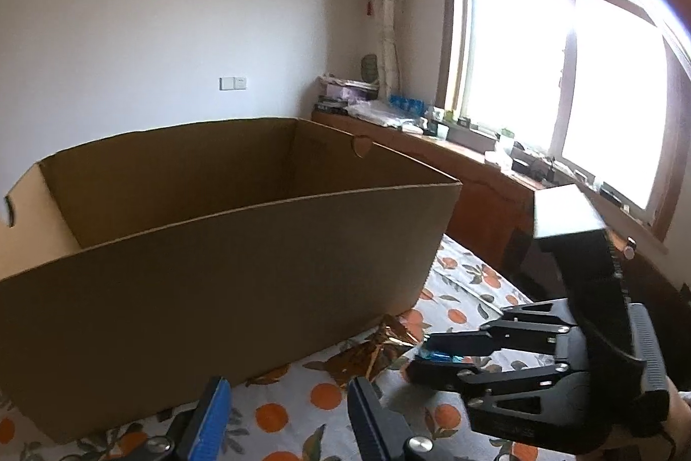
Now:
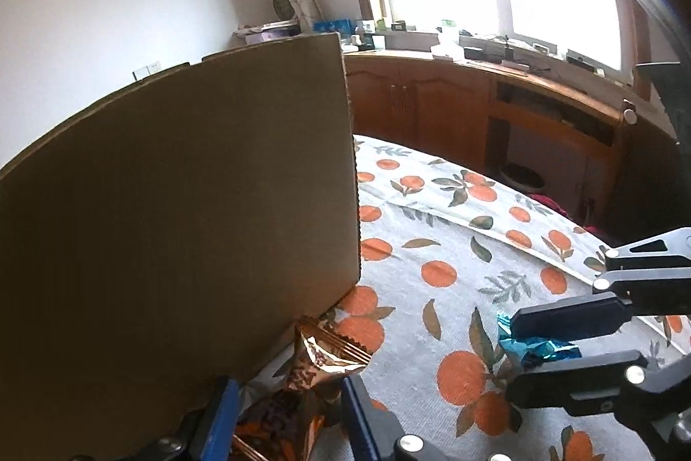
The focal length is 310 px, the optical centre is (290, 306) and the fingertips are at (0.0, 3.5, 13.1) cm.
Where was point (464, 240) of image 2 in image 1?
[474, 304]
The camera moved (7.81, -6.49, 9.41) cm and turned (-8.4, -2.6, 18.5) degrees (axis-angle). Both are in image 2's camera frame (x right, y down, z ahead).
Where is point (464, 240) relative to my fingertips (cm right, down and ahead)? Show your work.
In image 1: (474, 304)
Lens distortion: too large to triangulate
Depth by eye ~ 18.6 cm
Right of the camera ~ 12.0 cm
Down from the camera ~ -4.6 cm
Offset = (right, down, depth) - fingertips = (12.0, -4.6, 18.6) - (0.0, 3.5, 13.1) = (12.0, -8.1, 5.5) cm
Between the fingers? no
